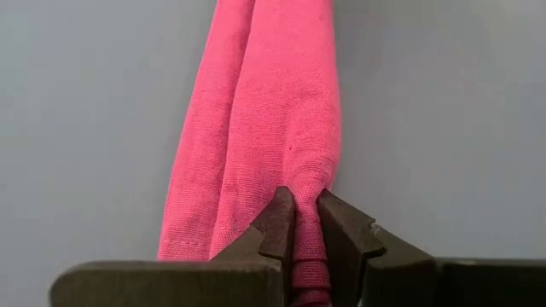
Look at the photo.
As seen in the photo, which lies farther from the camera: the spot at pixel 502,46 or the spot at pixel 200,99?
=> The spot at pixel 502,46, by depth.
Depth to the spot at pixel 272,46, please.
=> The spot at pixel 272,46 sits about 12.7 cm away.
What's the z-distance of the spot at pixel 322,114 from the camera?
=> Estimated at 11.1 cm.
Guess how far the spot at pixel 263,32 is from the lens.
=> Depth: 13.1 cm.
